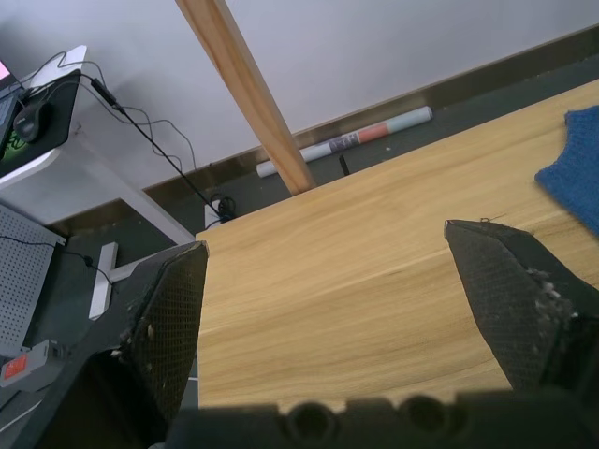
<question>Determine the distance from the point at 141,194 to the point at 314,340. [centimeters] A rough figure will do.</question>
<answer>roughly 88 cm</answer>
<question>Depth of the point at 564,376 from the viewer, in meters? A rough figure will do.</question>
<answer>Maybe 0.07 m.</answer>
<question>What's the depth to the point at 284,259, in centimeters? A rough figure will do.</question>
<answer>Approximately 34 cm.</answer>
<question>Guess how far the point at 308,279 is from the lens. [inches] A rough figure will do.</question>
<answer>It's about 13 in away.</answer>
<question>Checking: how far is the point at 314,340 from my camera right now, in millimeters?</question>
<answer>290 mm or so.</answer>
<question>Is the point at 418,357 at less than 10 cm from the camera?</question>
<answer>no</answer>
